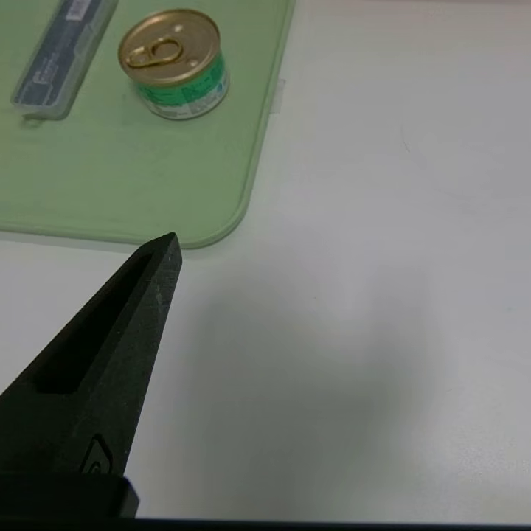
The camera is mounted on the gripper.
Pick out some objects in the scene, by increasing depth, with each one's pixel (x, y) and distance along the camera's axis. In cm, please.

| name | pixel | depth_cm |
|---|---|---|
| green tin can | [174, 59] | 29.9 |
| clear plastic case | [48, 88] | 32.3 |

